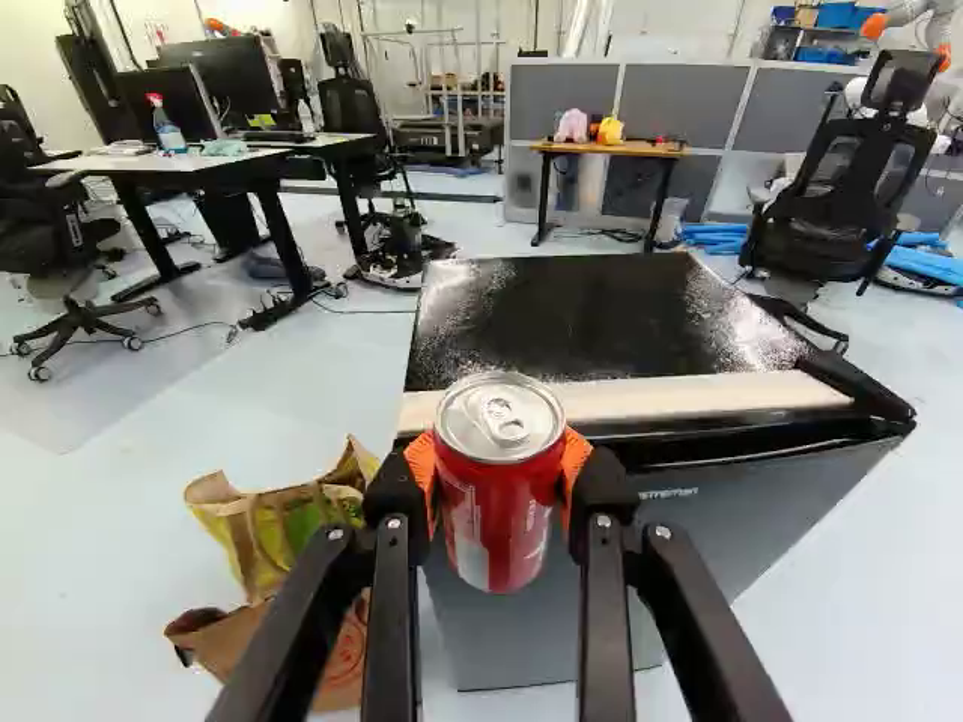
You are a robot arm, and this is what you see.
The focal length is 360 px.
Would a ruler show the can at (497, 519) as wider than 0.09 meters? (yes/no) no
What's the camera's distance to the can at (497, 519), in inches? 6.0
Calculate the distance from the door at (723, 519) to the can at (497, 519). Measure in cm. 33.8
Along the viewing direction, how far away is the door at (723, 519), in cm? 37.5
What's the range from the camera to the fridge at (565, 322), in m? 0.447
